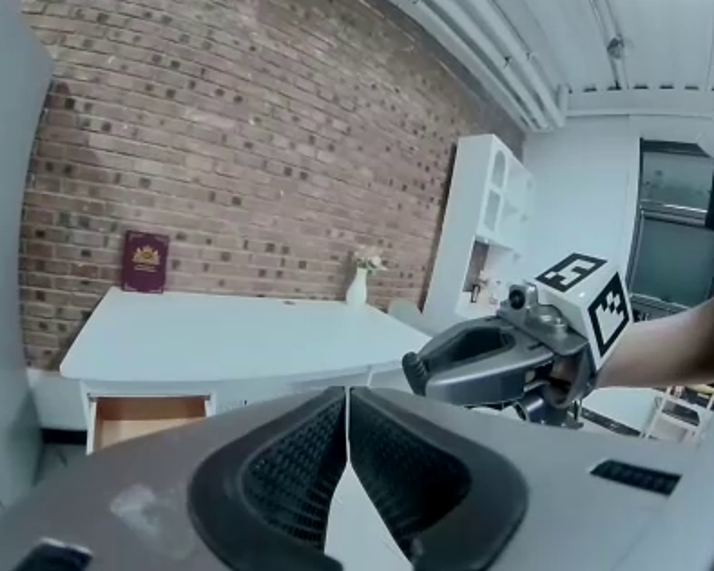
**Question:** Locate a red book and estimate the distance from the camera (centimeters).
**Answer:** (144, 261), 83.7 centimetres

**Question:** Which is closer: the point at (350, 169), the point at (589, 312)?
**Answer:** It looks like the point at (589, 312) is nearer.

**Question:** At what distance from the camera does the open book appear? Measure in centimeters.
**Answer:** No open book in view, so I can't say.

**Question:** Depth estimate for the point at (368, 96), please. Measure in centimeters.
**Answer:** About 123.3 centimetres from the camera.

